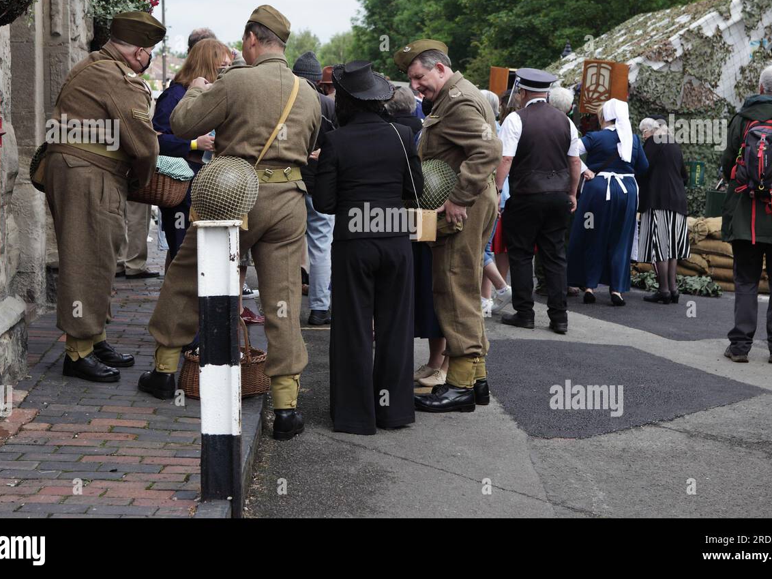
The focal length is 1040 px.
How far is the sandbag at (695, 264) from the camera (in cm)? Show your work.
Endpoints: (677, 266), (708, 266)
Real size ≈ 36.5 cm
Size in pixels = 708 - 677 = 31 px
Depth = focal length · real size / size in pixels = 1040 · 36.5 / 31 = 1224.5 cm
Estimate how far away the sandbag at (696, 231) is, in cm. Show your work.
Endpoints: (695, 218), (695, 243)
Real size ≈ 29.6 cm
Size in pixels = 243 - 218 = 25 px
Depth = focal length · real size / size in pixels = 1040 · 29.6 / 25 = 1231.4 cm
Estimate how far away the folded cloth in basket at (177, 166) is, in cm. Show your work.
Endpoints: (156, 167), (194, 172)
Real size ≈ 23.6 cm
Size in pixels = √((194 - 156)² + (172 - 167)²) = 38 px
Depth = focal length · real size / size in pixels = 1040 · 23.6 / 38 = 645.9 cm
